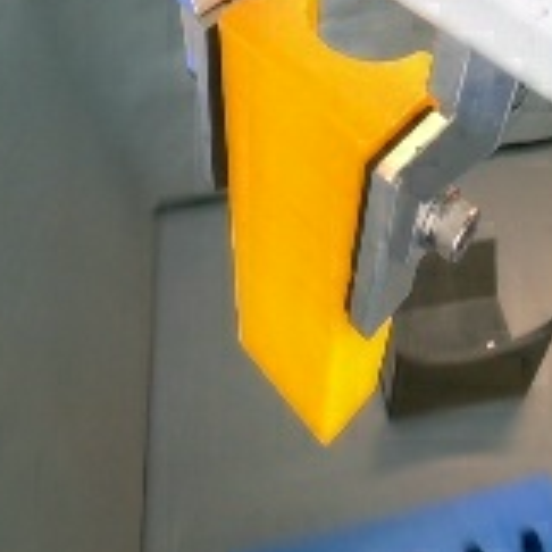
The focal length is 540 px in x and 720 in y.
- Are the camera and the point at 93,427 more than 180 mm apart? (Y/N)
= Y
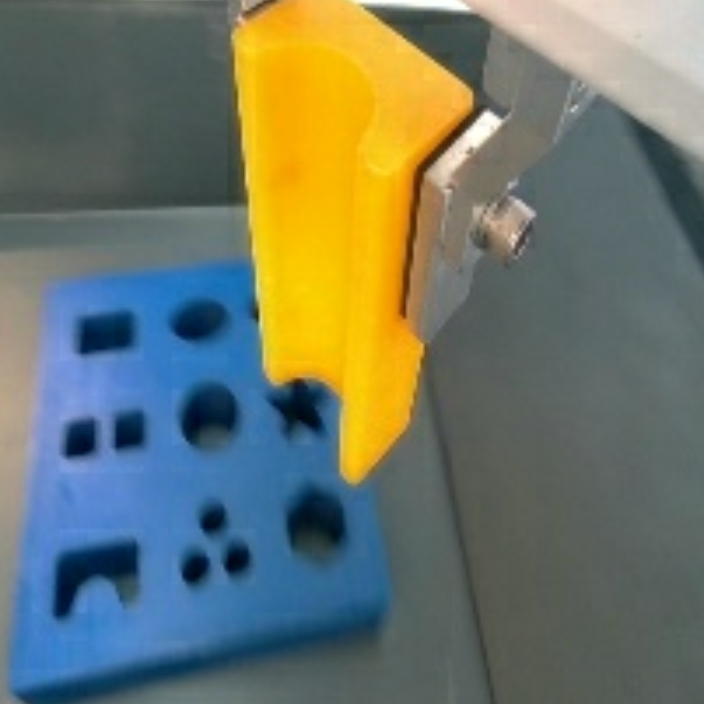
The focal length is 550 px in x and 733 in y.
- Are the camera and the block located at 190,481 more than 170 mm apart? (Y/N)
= Y
